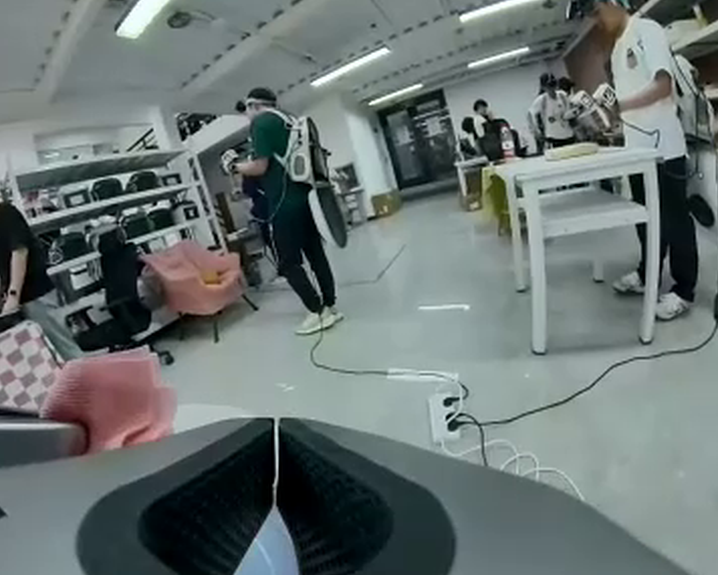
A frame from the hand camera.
Q: What's the depth to the surface at (424, 233)? Round it. Say it as you would aloud.
A: Thirteen feet
Q: Point to any cloth.
A: (115, 400)
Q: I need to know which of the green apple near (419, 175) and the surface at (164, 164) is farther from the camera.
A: Not found
Q: How far away from the viewer does the surface at (456, 398) sit? Round it. Say it as you would aloud.
A: Four feet
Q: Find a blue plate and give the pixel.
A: Not in view
